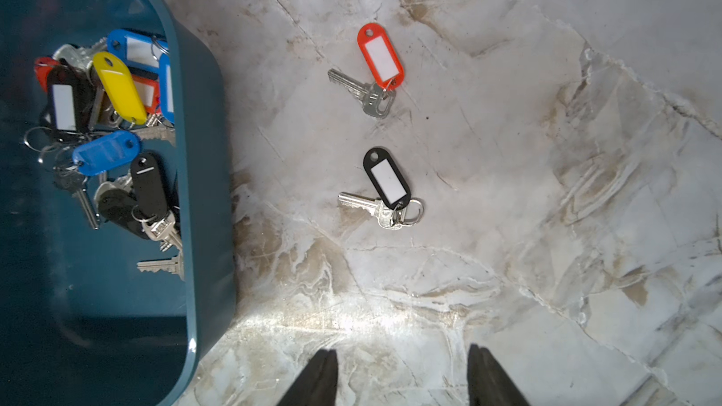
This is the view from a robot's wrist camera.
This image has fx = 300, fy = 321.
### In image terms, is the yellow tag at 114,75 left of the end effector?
yes

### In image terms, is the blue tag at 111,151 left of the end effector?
yes

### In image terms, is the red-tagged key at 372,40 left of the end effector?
yes

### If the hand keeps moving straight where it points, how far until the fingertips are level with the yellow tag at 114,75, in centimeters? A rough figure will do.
15 centimeters

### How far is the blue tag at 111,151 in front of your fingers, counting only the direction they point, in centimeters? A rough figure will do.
15 centimeters

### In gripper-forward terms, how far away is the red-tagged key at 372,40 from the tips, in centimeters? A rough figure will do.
18 centimeters

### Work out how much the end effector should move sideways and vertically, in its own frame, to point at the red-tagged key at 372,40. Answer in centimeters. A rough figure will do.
left by 3 centimeters / up by 8 centimeters

